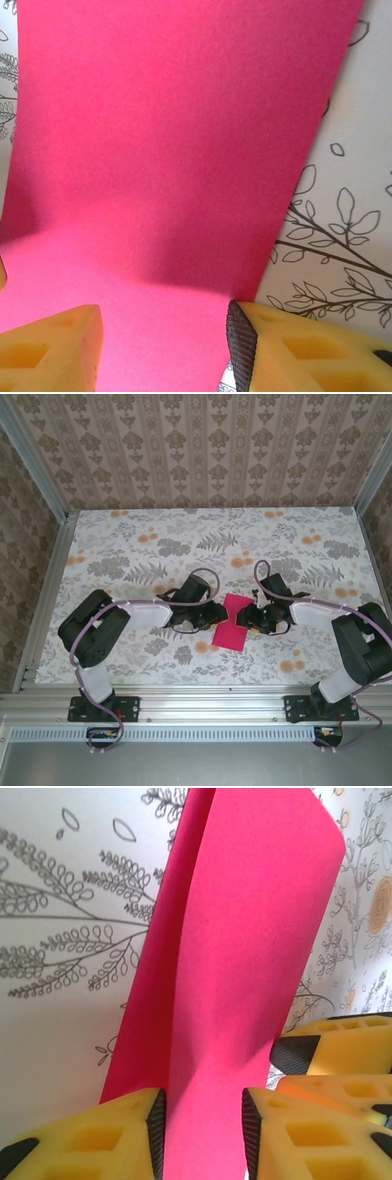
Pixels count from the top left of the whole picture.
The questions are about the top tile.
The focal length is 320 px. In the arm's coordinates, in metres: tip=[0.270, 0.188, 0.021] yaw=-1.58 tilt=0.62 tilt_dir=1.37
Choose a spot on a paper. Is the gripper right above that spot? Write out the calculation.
Paper: at (169, 139)
Spot straight below the gripper: (182, 302)
Error right in the image: about -0.003 m
Error up in the image: about 0.050 m
Image right, in the arm's axes = (cos(yaw), sin(yaw)) = (cos(-1.58), sin(-1.58)) = (-0.009, -1.000)
Image up, in the arm's axes = (-sin(yaw), cos(yaw)) = (1.000, -0.009)
Move = error right * image right + error up * image up = -0.003 * (-0.009, -1.000) + 0.050 * (1.000, -0.009) = (0.050, 0.003) m
New position = tip + move = (0.270, 0.188) + (0.050, 0.003) = (0.320, 0.191) m
Length of the move = sqrt(0.050^2 + 0.003^2) = 0.050 m
Lined up (within 0.02 m)? 0.050 >= 0.02, so no
